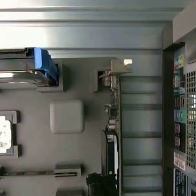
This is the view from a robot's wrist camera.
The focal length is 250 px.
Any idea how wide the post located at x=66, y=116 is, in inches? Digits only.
1.2
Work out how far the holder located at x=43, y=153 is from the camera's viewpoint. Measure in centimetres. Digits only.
35.5
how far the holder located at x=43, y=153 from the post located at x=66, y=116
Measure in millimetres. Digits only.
159
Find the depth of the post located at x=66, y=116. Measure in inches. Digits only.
8.4
